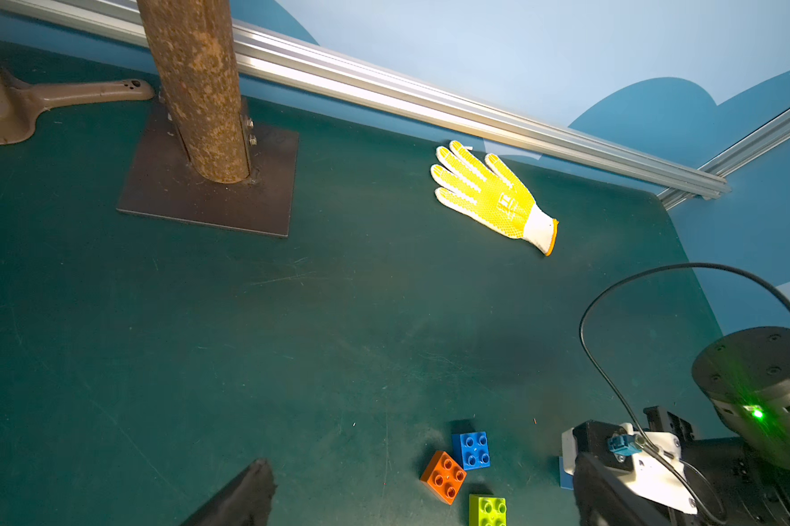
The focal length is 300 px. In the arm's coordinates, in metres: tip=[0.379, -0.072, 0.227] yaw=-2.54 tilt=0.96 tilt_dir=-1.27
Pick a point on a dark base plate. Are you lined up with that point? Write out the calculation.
Dark base plate: pixel (168, 192)
Going straight down, the gripper lands at: (335, 437)
Offset right in the picture ≈ -0.183 m
Offset up in the picture ≈ 0.206 m
Picture right, in the arm's axes = (cos(yaw), sin(yaw)) = (cos(-2.54), sin(-2.54)) = (-0.824, -0.566)
Picture up, in the arm's axes = (-sin(yaw), cos(yaw)) = (0.566, -0.824)
Move = offset right * picture right + offset up * picture up = -0.183 * (-0.824, -0.566) + 0.206 * (0.566, -0.824) = (0.267, -0.066) m
Target = tip + move = (0.379, -0.072) + (0.267, -0.066) = (0.646, -0.138) m
Distance to move = sqrt(0.267^2 + (-0.066)^2) = 0.275 m
Lined up (within 0.02 m)? 0.275 >= 0.02, so no
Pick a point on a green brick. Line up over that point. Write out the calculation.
Green brick: pixel (486, 506)
Going straight down, the gripper lands at: (335, 437)
Offset right in the picture ≈ 0.148 m
Offset up in the picture ≈ -0.059 m
Picture right, in the arm's axes = (cos(yaw), sin(yaw)) = (cos(-2.54), sin(-2.54)) = (-0.824, -0.566)
Picture up, in the arm's axes = (-sin(yaw), cos(yaw)) = (0.566, -0.824)
Move = offset right * picture right + offset up * picture up = 0.148 * (-0.824, -0.566) + (-0.059) * (0.566, -0.824) = (-0.155, -0.035) m
Target = tip + move = (0.379, -0.072) + (-0.155, -0.035) = (0.224, -0.107) m
Distance to move = sqrt((-0.155)^2 + (-0.035)^2) = 0.159 m
Lined up already (within 0.02 m)? 0.159 >= 0.02, so no
